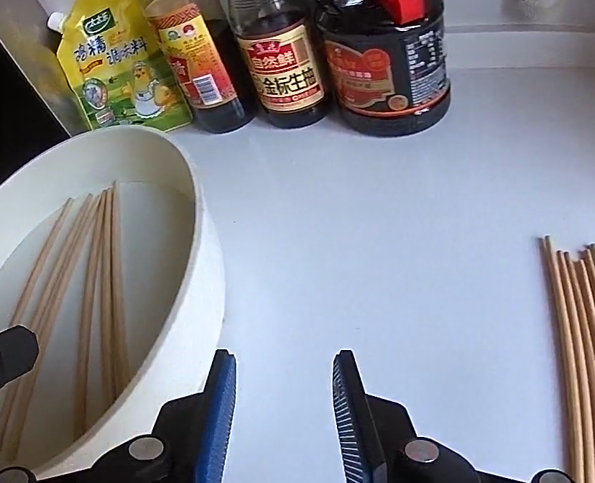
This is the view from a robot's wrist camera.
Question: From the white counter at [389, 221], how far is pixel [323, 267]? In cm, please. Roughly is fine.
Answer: ~6 centimeters

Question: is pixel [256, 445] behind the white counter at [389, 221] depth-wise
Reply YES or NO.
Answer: NO

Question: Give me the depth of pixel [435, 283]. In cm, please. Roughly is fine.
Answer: That's 27 centimeters.

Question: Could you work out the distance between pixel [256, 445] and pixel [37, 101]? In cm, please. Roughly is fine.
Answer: Close to 38 centimeters.

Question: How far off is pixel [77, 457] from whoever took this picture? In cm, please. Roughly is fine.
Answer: It's roughly 17 centimeters from the lens.

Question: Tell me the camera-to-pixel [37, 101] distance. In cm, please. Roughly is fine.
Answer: It's roughly 38 centimeters from the lens.

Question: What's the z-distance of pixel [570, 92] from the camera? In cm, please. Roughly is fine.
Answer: Depth: 34 centimeters.

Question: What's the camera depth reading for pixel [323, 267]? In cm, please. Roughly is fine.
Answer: Looks like 30 centimeters.

